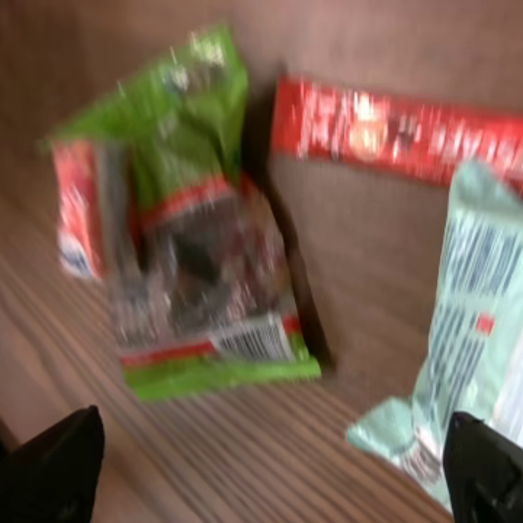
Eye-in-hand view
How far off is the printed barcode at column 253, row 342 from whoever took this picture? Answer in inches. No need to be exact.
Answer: 9 inches.
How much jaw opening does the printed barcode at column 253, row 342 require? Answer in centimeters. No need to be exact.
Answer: 2 centimeters.
